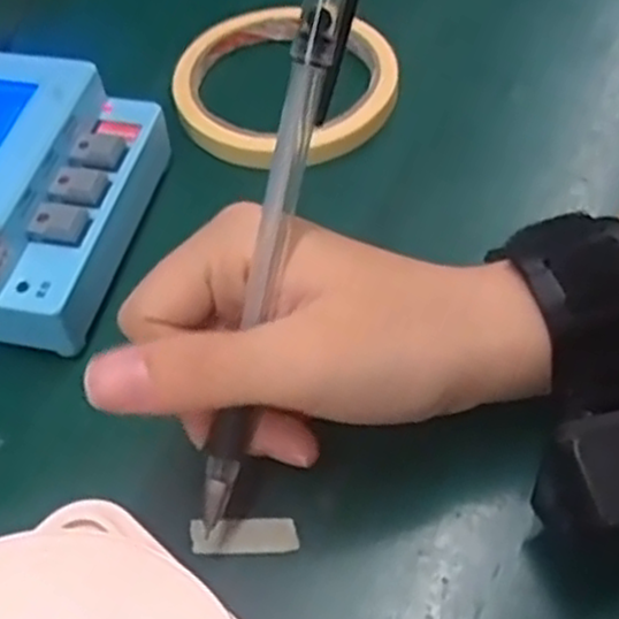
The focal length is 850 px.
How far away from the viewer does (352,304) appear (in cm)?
22.1

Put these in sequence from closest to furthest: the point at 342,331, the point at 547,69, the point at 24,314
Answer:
the point at 342,331 < the point at 24,314 < the point at 547,69

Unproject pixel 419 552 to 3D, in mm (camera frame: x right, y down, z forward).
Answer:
(32, 69, 249)

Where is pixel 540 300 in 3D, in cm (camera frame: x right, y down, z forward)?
(6.2, -0.2, 23.1)

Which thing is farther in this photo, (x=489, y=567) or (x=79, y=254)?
(x=79, y=254)

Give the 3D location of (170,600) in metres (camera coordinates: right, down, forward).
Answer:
(-0.031, 0.065, 0.195)

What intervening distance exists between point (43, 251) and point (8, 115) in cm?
5.8

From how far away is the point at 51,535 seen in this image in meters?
0.204

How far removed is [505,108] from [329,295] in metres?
0.167

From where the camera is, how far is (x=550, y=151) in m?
0.336

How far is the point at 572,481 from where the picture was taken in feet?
0.711

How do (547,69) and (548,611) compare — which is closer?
(548,611)

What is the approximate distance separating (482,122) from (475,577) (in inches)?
7.23

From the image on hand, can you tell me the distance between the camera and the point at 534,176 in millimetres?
332

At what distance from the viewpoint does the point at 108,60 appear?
72.6cm

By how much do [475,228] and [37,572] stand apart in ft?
0.683

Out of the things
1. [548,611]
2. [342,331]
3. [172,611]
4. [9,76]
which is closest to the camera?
[172,611]

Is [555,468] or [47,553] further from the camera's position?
[555,468]

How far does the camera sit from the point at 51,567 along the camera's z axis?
200 mm

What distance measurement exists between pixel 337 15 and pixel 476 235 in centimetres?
15.1

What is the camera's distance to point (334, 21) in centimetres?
20.3

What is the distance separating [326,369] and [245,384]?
0.065 feet

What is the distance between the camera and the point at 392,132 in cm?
35.3
